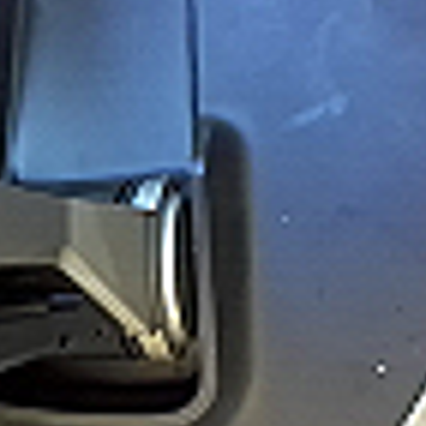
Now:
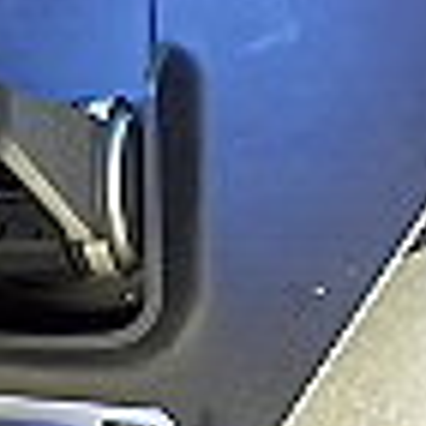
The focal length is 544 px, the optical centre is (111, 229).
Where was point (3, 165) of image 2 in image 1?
[63, 274]
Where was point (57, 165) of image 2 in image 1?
[112, 266]
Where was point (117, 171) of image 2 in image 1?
[169, 254]
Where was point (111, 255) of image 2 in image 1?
[165, 340]
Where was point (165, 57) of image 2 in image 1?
[209, 135]
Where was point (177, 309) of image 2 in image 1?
[231, 392]
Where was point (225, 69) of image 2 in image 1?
[273, 143]
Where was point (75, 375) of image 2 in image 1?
out of view
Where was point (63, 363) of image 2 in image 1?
out of view
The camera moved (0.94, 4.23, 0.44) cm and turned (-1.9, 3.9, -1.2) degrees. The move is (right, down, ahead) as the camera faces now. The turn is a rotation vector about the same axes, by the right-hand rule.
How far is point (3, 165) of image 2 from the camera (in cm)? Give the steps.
In image 1: (63, 274)
Lens distortion: small
Without the rotation = (63, 274) rotated by (1.9, -3.9, 1.2) degrees = (25, 255)
Shift in y = 255 - 165 = 90 px
Pixels from centre = 255 - 229 = 26 px
Depth = (focal length * move down - pixels from centre * move ahead) / shift = (544 * 4.23 - 26 * 0.44) / 90 = (2301.12 - 11.44) / 90 = 2289.68 / 90 = 25.4 cm
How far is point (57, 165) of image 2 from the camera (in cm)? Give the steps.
In image 1: (112, 266)
Lens distortion: small
Without the rotation = (112, 266) rotated by (1.9, -3.9, 1.2) degrees = (74, 248)
Shift in y = 248 - 165 = 83 px
Pixels from centre = 248 - 229 = 19 px
Depth = (focal length * move down - pixels from centre * move ahead) / shift = (544 * 4.23 - 19 * 0.44) / 83 = (2301.12 - 8.36) / 83 = 2292.76 / 83 = 27.6 cm
